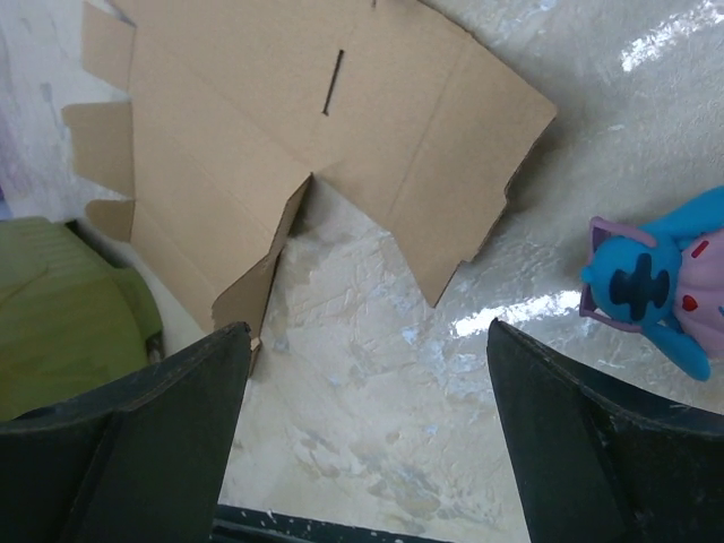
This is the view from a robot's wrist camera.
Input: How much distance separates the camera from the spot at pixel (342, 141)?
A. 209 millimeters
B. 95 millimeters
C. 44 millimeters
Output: A
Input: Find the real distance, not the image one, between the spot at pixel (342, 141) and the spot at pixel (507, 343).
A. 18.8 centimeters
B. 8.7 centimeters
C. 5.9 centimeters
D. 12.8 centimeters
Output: D
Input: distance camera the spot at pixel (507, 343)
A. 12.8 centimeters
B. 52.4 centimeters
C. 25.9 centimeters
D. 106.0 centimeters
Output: A
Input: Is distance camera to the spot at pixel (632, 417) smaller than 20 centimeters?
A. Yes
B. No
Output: A
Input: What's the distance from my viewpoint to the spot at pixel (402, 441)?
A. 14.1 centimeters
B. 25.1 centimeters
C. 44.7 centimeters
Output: B
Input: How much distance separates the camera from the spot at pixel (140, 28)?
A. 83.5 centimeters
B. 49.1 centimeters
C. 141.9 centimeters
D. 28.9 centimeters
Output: D
